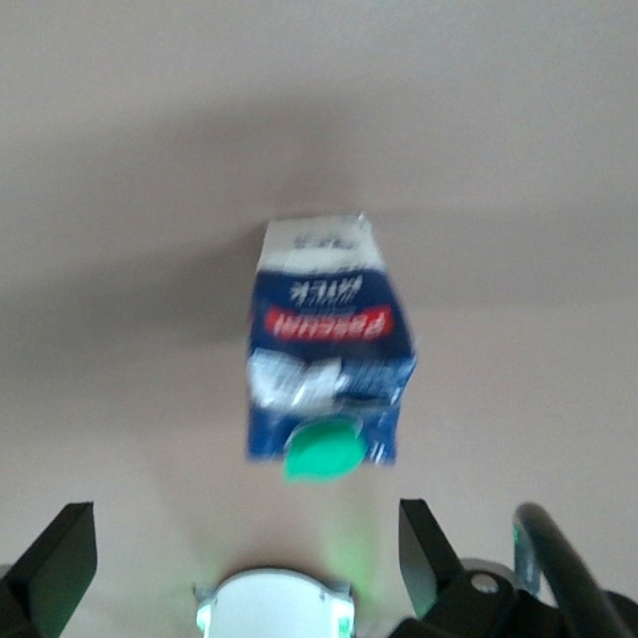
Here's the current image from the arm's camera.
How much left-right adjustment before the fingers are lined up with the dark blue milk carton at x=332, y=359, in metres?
right by 0.032
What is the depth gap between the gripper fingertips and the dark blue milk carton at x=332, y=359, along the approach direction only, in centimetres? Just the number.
4.7
